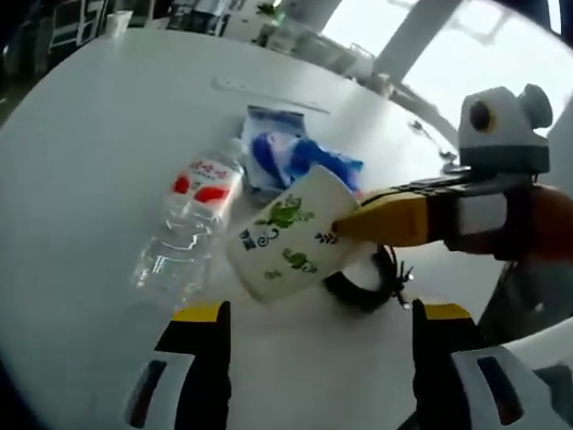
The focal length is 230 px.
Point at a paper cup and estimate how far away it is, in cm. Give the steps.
Pixel: (286, 248)
Opposite edges: (269, 205), (328, 275)
Size in pixels = √((328 − 269)² + (275 − 205)²) = 92 px
True size ≈ 5.4 cm
Distance from the camera = focal length × true size / size in pixels = 230 × 5.4 / 92 = 13.5 cm
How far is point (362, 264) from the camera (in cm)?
25.7
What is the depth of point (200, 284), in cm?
15.6
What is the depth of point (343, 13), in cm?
303.2
